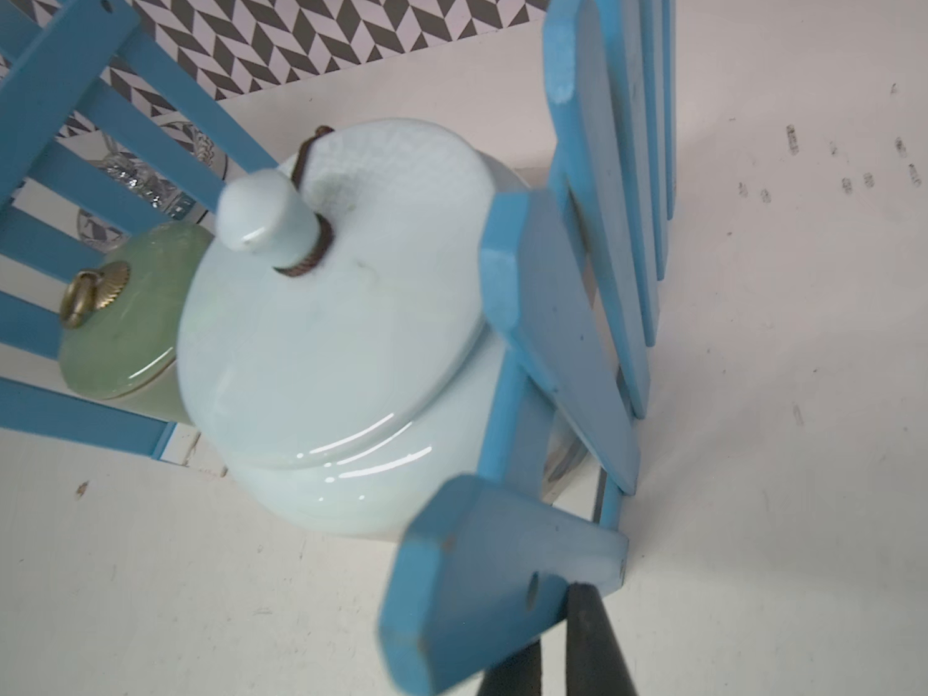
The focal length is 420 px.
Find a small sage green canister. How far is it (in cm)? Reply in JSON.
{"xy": [124, 298], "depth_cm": 17.8}
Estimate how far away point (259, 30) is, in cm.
37.6
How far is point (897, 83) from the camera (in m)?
0.243
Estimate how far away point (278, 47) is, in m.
0.388
